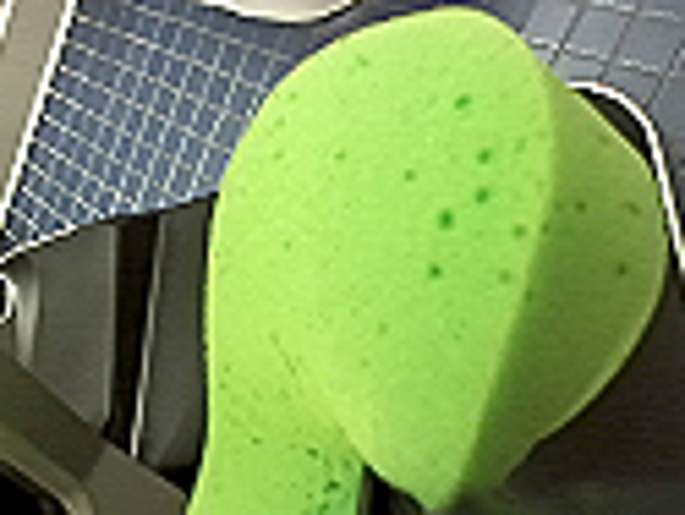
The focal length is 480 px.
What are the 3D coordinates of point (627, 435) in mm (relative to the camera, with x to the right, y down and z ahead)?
(150, 94, 256)

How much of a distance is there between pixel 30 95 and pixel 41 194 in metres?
0.203

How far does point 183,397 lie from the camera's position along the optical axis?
1.358 ft

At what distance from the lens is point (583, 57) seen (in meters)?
0.530

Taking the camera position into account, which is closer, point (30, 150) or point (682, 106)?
point (682, 106)

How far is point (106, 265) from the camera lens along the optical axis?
1.451ft

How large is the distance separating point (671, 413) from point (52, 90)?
110.7 centimetres

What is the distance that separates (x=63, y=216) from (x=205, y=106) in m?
0.394

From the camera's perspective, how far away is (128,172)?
2.726 ft

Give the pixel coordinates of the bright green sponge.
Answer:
(424, 276)

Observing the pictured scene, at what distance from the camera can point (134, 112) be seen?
831mm

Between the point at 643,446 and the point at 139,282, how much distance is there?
1.350 feet

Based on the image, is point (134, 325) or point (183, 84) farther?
point (183, 84)

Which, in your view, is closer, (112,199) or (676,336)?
(676,336)

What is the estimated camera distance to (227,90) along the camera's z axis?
28.98 inches

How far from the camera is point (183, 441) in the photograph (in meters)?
0.406

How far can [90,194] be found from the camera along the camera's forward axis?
87.5cm

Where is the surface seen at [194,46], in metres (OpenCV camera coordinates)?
(-0.242, -0.345, 0.773)
